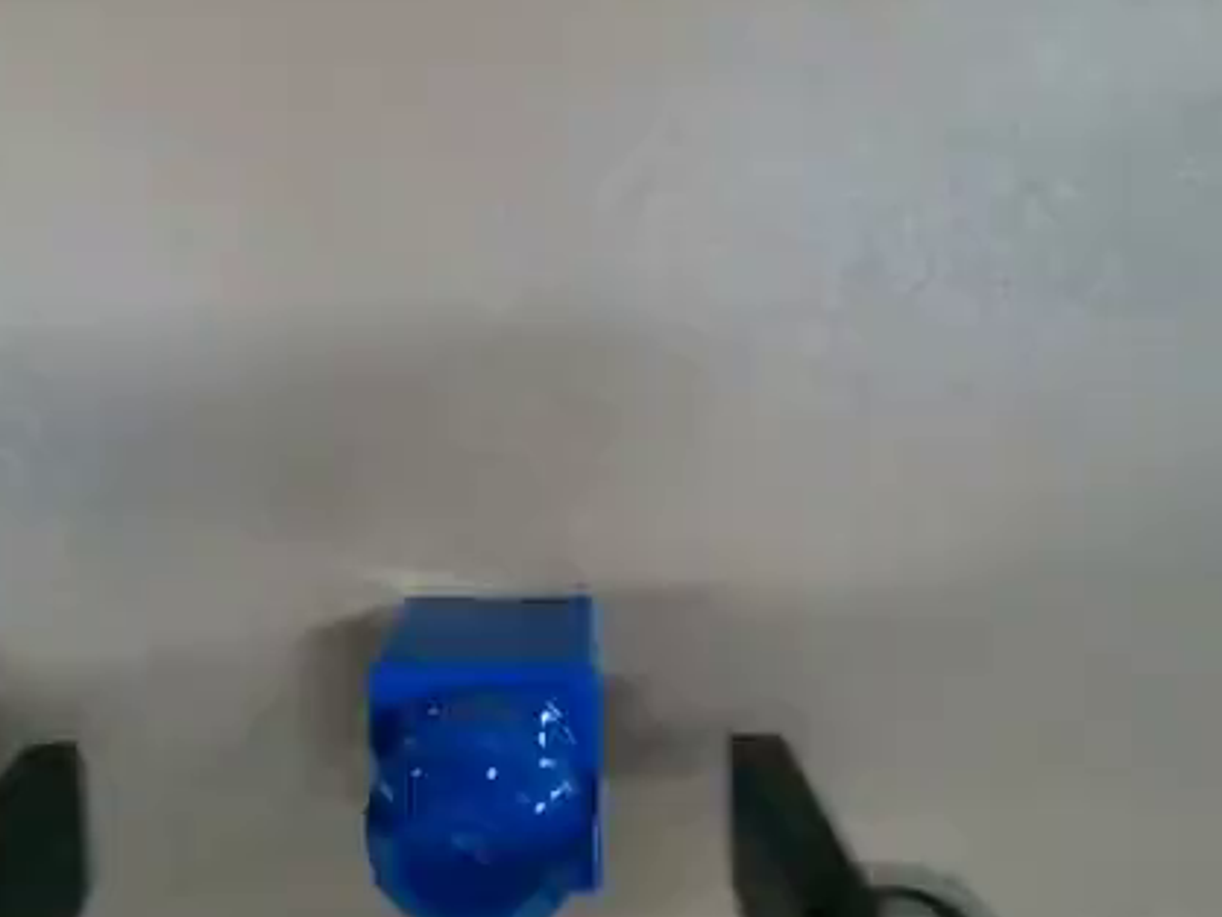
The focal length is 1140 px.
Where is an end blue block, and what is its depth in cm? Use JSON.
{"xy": [482, 789], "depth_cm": 14.1}
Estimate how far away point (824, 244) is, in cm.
18.1
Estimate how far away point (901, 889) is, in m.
0.099
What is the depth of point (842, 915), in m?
0.097
